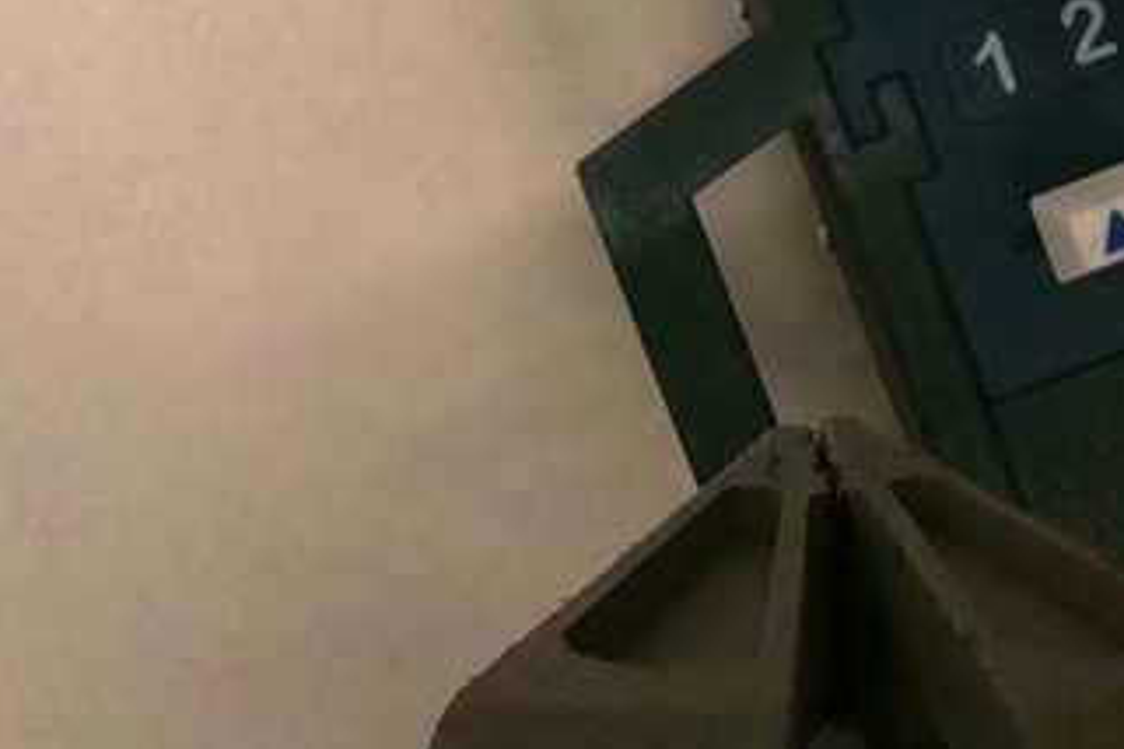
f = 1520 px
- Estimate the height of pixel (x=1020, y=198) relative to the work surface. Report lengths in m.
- 0.086 m.
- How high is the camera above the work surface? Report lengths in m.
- 0.320 m.
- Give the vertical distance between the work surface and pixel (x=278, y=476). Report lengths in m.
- 0.000 m.
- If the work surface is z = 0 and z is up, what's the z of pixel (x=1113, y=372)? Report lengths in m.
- 0.086 m.
